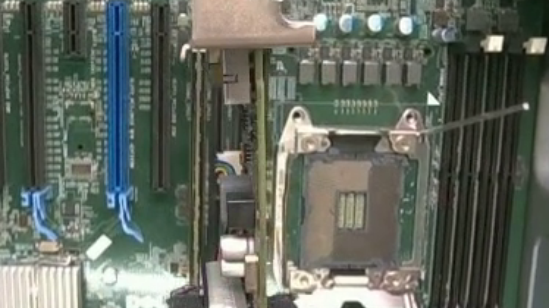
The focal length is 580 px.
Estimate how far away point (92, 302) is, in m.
0.295
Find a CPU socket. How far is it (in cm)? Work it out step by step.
Position in the image: (352, 207)
Endpoints: (345, 304), (354, 127)
Size in pixels = sqrt((354 - 345)^2 + (304 - 127)^2) = 177 px
Actual size ≈ 8.8 cm
Depth = focal length * actual size / size in pixels = 580 * 8.8 / 177 = 28.8 cm
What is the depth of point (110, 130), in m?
0.272
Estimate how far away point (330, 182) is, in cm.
28.6
